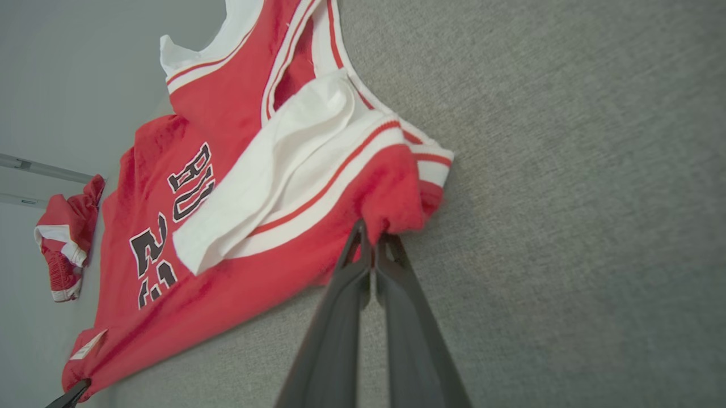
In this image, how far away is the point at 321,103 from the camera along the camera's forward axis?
11.9 cm

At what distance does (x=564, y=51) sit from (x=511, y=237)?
0.067 metres

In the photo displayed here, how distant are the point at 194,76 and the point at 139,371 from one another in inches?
10.62

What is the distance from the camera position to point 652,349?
7.1 cm

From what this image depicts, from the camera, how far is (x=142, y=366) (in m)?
0.221

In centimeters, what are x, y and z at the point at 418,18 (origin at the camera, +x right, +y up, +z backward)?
(2.6, 8.8, -13.2)

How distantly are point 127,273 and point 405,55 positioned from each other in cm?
32.1

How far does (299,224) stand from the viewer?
12.5 centimetres

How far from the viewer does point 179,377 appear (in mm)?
205

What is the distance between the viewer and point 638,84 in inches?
3.16

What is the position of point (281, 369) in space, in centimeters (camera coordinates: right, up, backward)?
(-4.3, -8.7, -14.4)

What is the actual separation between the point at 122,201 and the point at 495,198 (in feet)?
1.218

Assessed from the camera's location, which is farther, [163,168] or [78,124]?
[78,124]

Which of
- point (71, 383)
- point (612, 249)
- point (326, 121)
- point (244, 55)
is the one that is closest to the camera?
point (612, 249)

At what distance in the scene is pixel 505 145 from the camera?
0.098 m

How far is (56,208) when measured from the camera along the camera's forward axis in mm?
442

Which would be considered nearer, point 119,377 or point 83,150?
point 119,377

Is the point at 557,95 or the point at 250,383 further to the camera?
the point at 250,383

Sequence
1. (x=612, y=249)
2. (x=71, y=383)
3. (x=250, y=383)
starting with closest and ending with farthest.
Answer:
(x=612, y=249) → (x=250, y=383) → (x=71, y=383)

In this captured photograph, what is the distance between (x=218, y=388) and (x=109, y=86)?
82.9 cm

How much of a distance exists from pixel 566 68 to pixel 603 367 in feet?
0.307

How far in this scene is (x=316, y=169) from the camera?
0.119m

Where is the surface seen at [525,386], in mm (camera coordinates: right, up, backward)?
(51, -58, -85)
